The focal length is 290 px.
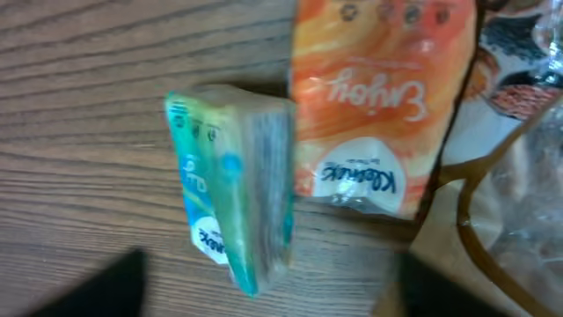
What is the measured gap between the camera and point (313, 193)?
0.10 meters

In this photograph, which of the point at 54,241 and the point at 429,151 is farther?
the point at 54,241

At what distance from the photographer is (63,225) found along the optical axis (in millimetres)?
181

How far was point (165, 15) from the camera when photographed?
120 mm

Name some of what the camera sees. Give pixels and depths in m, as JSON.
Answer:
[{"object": "teal tissue pack", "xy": [234, 202], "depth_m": 0.095}, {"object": "orange packet", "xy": [378, 97], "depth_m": 0.089}]

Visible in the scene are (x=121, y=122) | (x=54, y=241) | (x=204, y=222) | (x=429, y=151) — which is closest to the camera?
(x=429, y=151)

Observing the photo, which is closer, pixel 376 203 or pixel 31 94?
pixel 376 203

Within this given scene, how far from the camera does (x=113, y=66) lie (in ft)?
0.44

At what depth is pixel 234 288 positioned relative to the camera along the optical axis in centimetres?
17.4

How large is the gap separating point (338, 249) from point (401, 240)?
32 millimetres

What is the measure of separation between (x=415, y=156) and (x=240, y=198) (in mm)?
59

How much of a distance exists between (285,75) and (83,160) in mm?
124

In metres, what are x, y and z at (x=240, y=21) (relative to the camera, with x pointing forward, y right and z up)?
(0.116, -0.016, 0.055)

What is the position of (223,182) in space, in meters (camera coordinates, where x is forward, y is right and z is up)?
(0.093, -0.018, -0.008)

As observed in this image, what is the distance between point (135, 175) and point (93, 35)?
7.1 cm

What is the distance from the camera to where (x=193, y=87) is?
13.0 centimetres

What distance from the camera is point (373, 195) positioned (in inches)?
3.88

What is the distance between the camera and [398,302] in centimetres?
8.6
